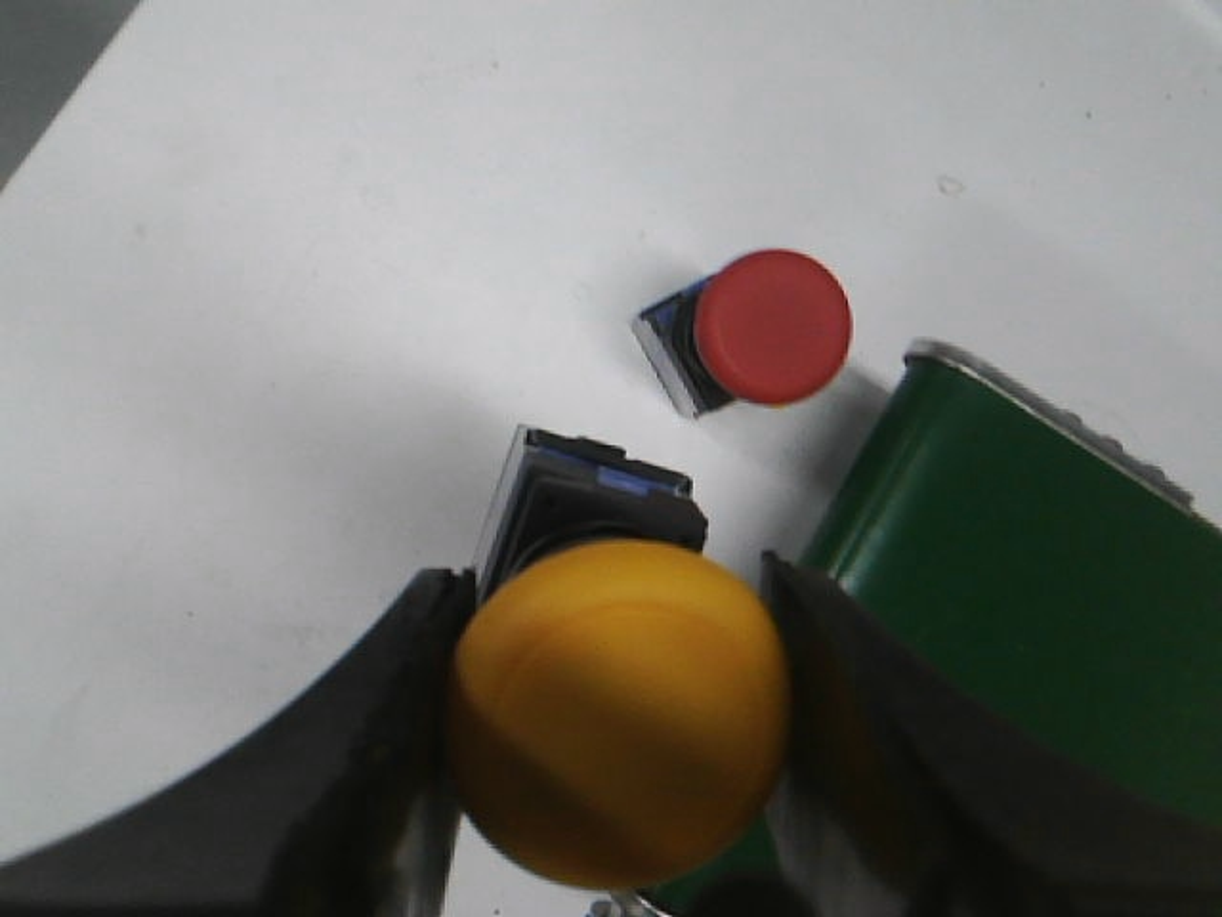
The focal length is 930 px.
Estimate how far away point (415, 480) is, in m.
0.279
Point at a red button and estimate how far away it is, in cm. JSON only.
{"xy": [774, 319], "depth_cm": 22.1}
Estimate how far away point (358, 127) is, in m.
0.278
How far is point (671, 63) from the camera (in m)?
0.295
